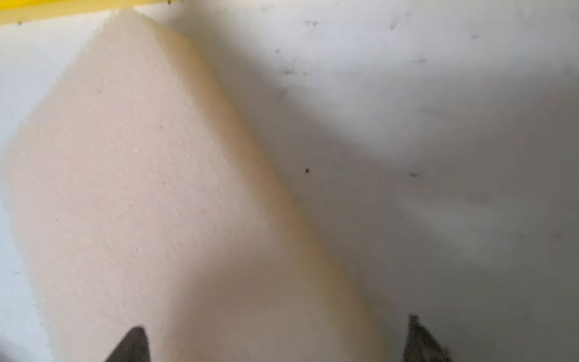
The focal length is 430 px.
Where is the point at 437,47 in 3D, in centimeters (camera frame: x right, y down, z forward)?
(3.8, -3.2, 10.8)

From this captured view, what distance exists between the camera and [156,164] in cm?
11.3

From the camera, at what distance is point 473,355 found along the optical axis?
10.5 cm

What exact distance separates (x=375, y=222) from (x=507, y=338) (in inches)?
1.38

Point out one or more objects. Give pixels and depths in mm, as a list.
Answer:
- cream sponge (168,201): 112 mm

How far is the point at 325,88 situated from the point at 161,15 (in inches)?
2.73

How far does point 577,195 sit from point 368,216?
45 millimetres

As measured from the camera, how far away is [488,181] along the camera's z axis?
10.4 centimetres

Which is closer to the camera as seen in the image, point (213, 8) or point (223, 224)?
point (223, 224)

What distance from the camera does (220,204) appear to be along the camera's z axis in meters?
0.11

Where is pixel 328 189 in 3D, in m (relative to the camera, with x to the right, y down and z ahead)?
(0.010, 0.001, 0.120)

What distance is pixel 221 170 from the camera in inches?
4.20

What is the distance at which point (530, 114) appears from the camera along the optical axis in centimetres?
10.0

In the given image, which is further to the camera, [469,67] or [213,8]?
[213,8]

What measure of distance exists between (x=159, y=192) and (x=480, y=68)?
0.279ft

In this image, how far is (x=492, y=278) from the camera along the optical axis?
0.339 feet

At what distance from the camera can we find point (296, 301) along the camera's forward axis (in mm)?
99

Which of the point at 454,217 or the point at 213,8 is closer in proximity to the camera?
the point at 454,217
